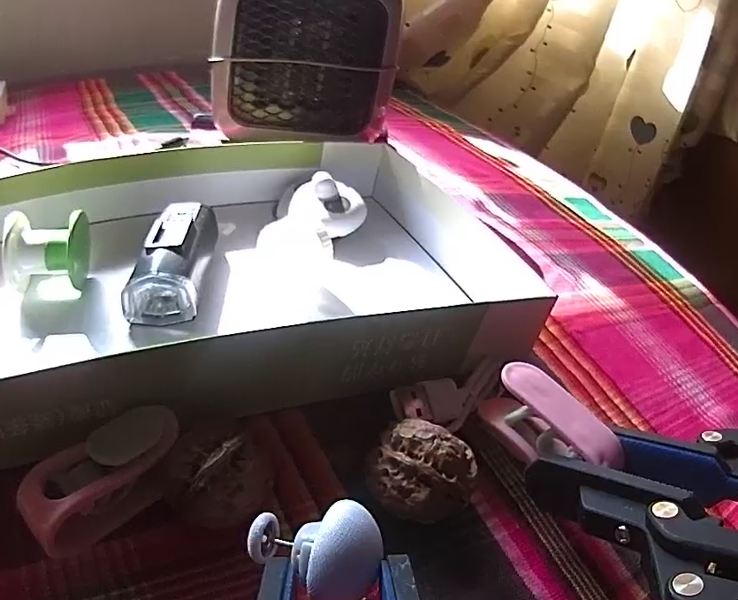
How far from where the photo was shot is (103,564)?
11.7 centimetres

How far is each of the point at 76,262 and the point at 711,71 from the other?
3.245 feet

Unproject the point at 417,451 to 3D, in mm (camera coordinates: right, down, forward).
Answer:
(13, 40, 142)

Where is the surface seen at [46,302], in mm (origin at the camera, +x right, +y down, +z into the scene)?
(-128, -5, 192)

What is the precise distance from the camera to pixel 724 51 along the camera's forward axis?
737mm

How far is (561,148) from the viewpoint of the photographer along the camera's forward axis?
850 millimetres

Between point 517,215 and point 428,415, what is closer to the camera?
point 428,415

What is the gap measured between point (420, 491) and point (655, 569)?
6.5cm

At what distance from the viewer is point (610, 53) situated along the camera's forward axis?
0.731 metres

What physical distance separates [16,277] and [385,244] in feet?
0.558

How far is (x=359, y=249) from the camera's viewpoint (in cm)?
26.3

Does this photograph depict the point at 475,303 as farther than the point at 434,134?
No

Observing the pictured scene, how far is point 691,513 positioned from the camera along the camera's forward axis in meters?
0.110

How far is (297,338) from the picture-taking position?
0.503ft

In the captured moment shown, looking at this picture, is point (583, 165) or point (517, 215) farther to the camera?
point (583, 165)

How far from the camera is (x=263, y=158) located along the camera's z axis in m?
0.271

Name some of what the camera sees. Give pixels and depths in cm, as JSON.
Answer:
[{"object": "grey knob", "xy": [342, 554], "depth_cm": 10.3}]

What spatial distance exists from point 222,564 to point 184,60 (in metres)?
0.609
